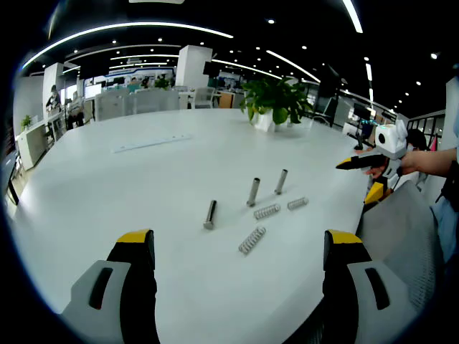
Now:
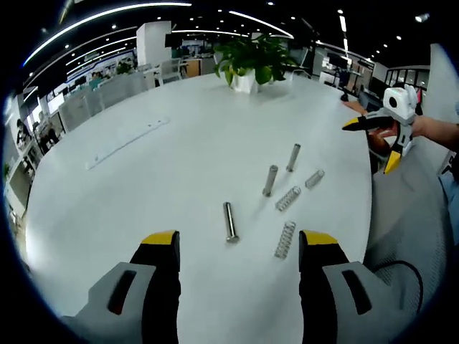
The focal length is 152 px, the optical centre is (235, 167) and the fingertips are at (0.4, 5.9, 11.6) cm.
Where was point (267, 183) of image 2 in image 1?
[250, 194]
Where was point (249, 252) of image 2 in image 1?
[219, 241]
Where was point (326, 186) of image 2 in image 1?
[307, 212]
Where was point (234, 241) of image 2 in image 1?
[209, 228]
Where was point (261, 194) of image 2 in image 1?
[245, 204]
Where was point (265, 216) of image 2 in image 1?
[242, 219]
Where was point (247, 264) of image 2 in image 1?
[213, 248]
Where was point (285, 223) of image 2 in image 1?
[257, 228]
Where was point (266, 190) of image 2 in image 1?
[250, 202]
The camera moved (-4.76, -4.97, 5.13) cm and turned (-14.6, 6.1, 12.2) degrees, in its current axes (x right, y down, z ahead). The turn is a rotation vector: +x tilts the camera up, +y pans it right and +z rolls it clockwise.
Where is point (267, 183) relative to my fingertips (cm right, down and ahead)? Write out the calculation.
Match in image 1: (250, 194)
Lens distortion: small
Corrected for the turn = (250, 194) rotated by (14.6, -6.1, -12.2) degrees = (235, 153)
Disparity in x = 235 - 267 = -32 px
Pixels from centre = 235 - 235 = 0 px
Depth = (focal length * move right - pixels from centre * move ahead) / disparity = (152 * (-4.76) - 0 * 5.13) / (-32) = (-723.52 - 0) / (-32) = -723.52 / (-32) = 22.6 cm
Right of the camera = (x - centre x) * depth / focal length = (267 - 235) * 22.6 / 152 = 4.8 cm
Down from the camera = (y - centre y) * depth / focal length = (183 - 167) * 22.6 / 152 = 2.4 cm
Offset = (right, down, depth) - fingertips = (4.8, 2.4, 22.6) - (0.4, 5.9, 11.6) = (4.4, -3.5, 11.0) cm
Between the fingers? no
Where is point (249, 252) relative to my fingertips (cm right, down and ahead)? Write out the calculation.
Match in image 1: (219, 241)
Lens distortion: large, but it has little effect on this depth
Corrected for the turn = (219, 241) rotated by (14.6, -6.1, -12.2) degrees = (216, 201)
Disparity in y = 201 - 252 = -51 px
Pixels from centre = 201 - 167 = 34 px
Depth = (focal length * move down - pixels from centre * move ahead) / disparity = (152 * (-4.97) - 34 * 5.13) / (-51) = (-755.44 - 174.42) / (-51) = -929.86 / (-51) = 18.2 cm
Right of the camera: about 1.9 cm
Down from the camera: about 11.5 cm
Offset = (right, down, depth) - fingertips = (1.9, 11.5, 18.2) - (0.4, 5.9, 11.6) = (1.5, 5.6, 6.6) cm
Between the fingers? no
